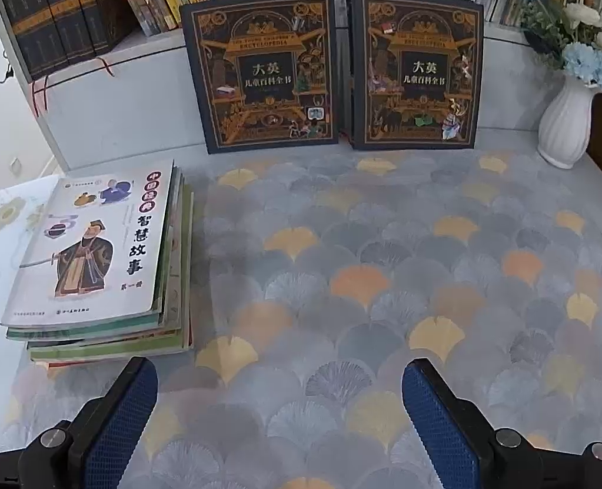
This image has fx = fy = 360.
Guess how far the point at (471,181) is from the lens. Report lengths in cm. 46
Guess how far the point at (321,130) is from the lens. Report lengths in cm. 52
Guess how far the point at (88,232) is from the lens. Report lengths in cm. 33
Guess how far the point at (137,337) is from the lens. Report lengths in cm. 28
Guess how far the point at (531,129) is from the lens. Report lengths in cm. 57
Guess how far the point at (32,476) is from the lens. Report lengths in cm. 5
